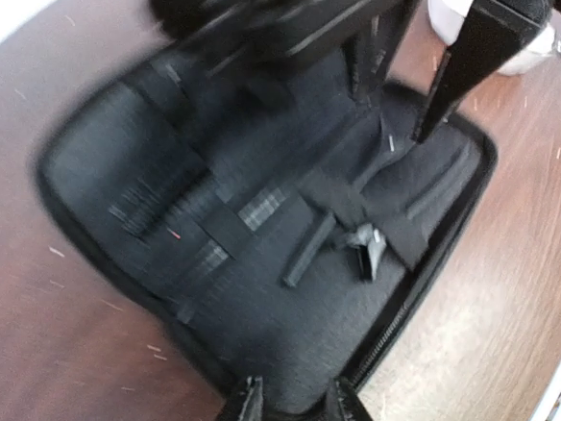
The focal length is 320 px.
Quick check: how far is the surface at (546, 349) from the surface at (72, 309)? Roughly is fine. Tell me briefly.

The surface at (546, 349) and the surface at (72, 309) sit about 30 cm from each other.

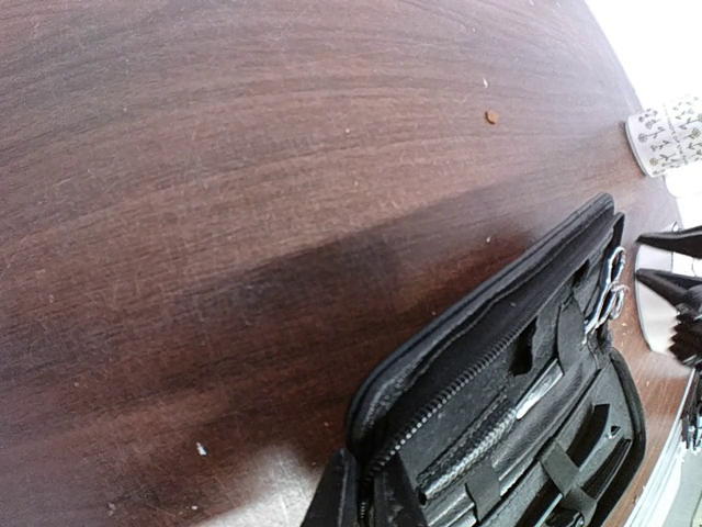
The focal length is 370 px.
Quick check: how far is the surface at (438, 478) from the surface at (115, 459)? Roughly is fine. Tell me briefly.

The surface at (438, 478) and the surface at (115, 459) sit about 11 cm from each other.

